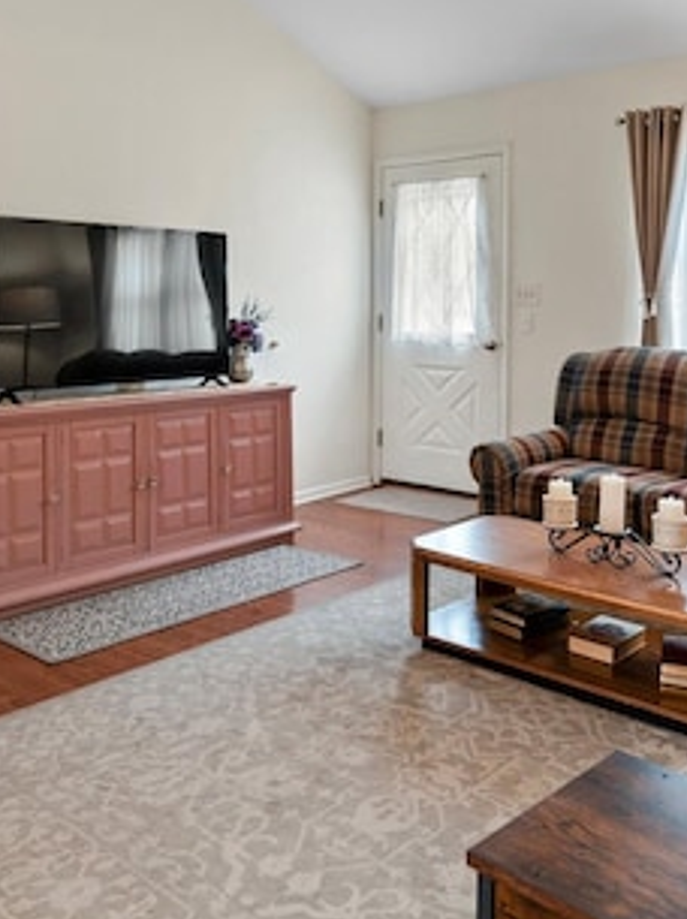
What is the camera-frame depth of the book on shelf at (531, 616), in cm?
304.7
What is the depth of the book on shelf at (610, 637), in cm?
282.0
